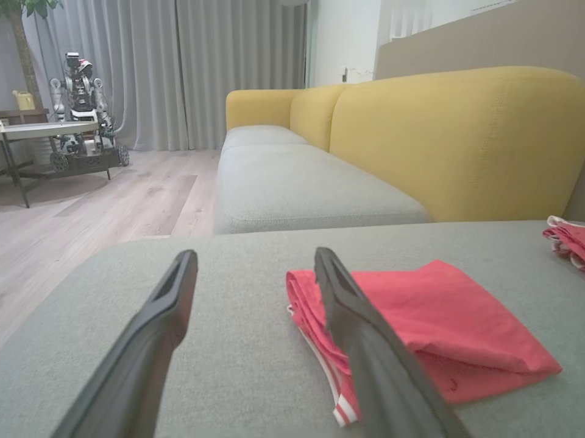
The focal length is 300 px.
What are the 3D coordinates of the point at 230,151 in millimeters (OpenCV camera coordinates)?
(-318, -351, 1490)

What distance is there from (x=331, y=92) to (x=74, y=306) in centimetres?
168.5

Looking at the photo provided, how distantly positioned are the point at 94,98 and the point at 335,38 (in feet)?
6.90

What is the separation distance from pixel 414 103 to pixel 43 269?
4.733ft

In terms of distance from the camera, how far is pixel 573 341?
0.33 meters

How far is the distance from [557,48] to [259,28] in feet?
10.46

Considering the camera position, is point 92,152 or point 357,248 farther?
point 92,152

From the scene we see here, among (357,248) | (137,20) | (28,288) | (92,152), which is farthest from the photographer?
(137,20)

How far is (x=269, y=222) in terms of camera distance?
2.352ft

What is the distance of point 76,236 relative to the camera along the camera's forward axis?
129.7 centimetres

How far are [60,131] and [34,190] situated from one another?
62.4cm

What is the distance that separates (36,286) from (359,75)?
2087 mm

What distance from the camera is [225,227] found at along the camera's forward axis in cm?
75.2

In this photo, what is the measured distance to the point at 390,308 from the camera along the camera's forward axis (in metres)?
0.30

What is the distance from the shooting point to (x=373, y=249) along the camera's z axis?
49.3 centimetres

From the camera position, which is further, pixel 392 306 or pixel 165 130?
pixel 165 130

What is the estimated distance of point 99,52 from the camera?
9.820ft

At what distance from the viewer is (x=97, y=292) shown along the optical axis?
0.37m

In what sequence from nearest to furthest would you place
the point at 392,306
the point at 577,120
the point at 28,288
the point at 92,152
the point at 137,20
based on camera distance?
the point at 392,306
the point at 577,120
the point at 28,288
the point at 92,152
the point at 137,20

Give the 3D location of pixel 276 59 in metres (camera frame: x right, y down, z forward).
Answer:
(-0.182, -1.871, 3.415)

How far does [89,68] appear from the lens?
2605mm

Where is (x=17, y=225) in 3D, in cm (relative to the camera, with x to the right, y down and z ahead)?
(-145.2, 4.1, 137.4)
